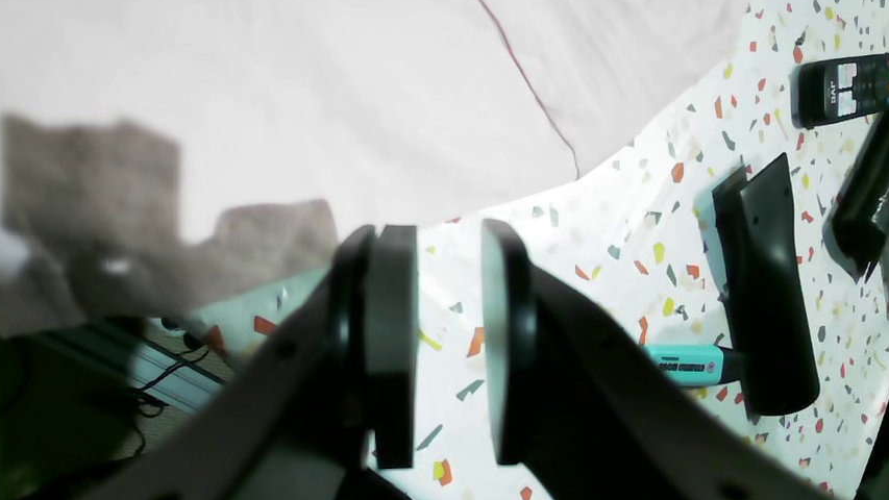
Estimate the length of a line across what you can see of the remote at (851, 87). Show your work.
Physical span ≈ 4.3 cm
Opposite edges: (847, 58), (855, 116)
Apparent span = sqrt((855 - 847)^2 + (116 - 58)^2) = 59 px
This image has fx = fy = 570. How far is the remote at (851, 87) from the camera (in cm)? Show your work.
Distance from the camera = focal length * physical span / apparent span = 570 * 4.3 / 59 = 41.5 cm
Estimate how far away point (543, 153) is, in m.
0.287
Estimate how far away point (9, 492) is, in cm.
77.5
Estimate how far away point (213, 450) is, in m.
0.063
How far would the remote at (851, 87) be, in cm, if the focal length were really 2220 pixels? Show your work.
Distance from the camera = focal length * physical span / apparent span = 2220 * 4.3 / 59 = 161.8 cm
